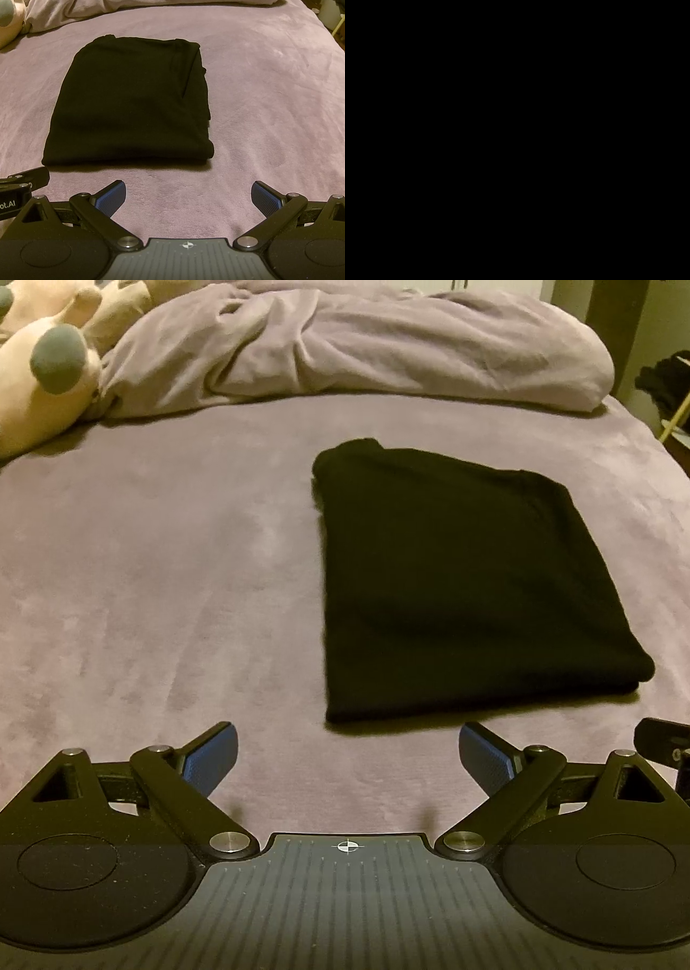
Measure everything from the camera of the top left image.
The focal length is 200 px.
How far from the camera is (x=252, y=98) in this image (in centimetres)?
29.1

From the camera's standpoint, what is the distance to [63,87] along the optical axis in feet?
0.953

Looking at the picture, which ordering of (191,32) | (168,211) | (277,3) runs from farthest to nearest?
1. (277,3)
2. (191,32)
3. (168,211)

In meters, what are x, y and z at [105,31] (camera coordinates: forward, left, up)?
(0.447, 0.176, 0.274)

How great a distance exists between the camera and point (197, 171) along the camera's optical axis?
0.764 ft

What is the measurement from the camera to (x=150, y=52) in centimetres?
31.9

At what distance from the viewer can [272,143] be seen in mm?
243

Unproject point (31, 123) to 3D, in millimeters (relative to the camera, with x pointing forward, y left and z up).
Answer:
(292, 249, 27)

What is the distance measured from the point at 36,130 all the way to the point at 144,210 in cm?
22.9

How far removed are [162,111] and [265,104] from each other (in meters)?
0.160

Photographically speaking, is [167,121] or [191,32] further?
[191,32]

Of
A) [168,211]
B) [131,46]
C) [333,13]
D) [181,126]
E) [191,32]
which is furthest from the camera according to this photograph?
[333,13]

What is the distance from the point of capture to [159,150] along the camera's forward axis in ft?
0.740

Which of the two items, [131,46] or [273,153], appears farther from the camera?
[131,46]

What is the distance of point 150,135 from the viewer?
233 mm

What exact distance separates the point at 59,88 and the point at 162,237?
31.9cm

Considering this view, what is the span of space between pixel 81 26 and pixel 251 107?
1.739ft

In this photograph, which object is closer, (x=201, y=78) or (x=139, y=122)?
(x=139, y=122)

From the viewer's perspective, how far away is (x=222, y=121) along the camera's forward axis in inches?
10.58

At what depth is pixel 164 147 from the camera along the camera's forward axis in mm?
225

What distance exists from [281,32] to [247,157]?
1.276 feet

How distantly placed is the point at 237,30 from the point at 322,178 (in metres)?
0.375

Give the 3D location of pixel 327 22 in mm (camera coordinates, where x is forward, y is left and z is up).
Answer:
(1389, -1621, 1250)
